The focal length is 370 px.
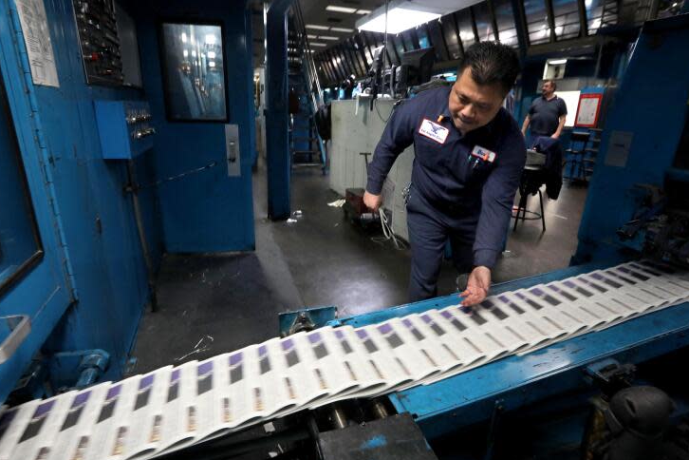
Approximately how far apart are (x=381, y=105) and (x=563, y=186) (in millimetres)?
5075

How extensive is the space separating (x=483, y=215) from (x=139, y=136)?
2126 millimetres

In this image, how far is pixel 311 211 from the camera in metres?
5.50

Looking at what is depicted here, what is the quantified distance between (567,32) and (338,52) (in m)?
11.2

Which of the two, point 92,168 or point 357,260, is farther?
point 357,260

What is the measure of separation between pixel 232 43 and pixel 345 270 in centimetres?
229

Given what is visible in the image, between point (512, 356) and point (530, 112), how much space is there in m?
5.02

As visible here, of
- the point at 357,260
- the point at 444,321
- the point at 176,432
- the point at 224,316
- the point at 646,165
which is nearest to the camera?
the point at 176,432

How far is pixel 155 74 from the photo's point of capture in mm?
3247

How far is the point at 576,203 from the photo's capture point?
6157 mm

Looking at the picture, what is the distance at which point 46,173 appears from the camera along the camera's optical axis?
140cm

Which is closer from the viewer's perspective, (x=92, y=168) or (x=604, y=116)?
(x=92, y=168)

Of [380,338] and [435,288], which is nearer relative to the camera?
[380,338]

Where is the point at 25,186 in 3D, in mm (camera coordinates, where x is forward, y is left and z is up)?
(1297, 1084, 146)

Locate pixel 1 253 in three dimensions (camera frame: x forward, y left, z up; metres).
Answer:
(1.14, 1.02, -0.07)

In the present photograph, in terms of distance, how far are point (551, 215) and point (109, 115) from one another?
5500 mm

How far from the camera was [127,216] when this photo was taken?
255 cm

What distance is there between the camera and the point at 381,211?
434cm

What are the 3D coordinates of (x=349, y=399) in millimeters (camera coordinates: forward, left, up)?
(1055, -16, -484)

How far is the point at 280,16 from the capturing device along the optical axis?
4.17 meters

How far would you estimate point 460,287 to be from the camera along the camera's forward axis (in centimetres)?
159

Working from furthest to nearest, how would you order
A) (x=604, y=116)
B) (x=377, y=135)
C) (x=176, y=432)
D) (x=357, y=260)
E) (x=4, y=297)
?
(x=604, y=116), (x=377, y=135), (x=357, y=260), (x=4, y=297), (x=176, y=432)

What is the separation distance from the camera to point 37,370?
4.21 feet
